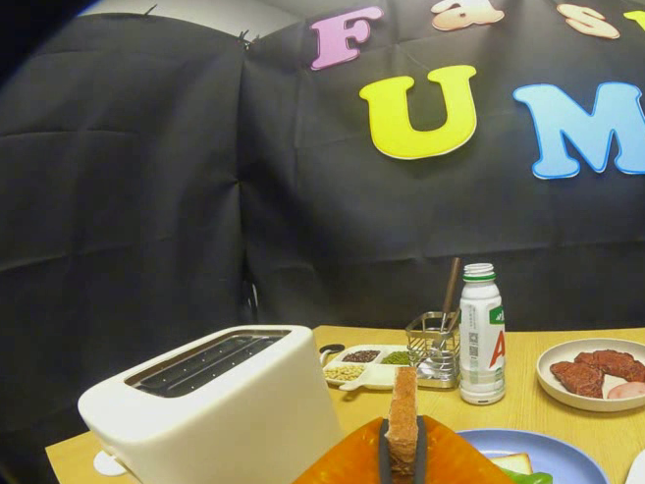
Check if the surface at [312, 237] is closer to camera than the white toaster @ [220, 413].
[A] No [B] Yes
[A]
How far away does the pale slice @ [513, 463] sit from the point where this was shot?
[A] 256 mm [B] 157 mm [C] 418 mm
[B]
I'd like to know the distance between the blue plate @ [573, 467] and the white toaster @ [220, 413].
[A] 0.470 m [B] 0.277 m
[B]
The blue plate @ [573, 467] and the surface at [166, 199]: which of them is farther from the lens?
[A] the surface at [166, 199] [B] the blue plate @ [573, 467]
[A]
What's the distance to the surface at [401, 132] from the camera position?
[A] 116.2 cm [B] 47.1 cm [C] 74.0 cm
[C]
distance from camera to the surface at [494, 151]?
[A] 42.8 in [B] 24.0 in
[B]
